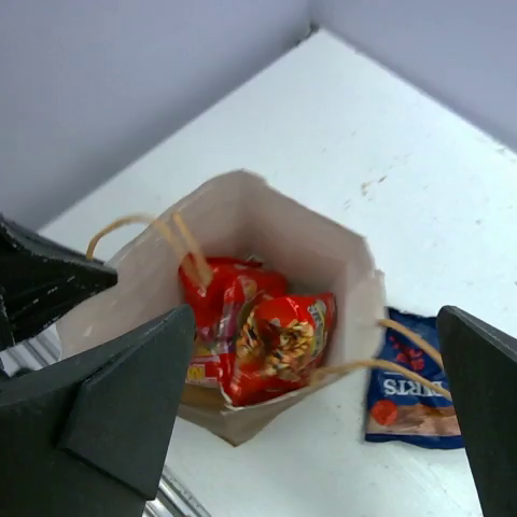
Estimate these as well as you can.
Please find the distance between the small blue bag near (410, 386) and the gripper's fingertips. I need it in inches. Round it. 16 in
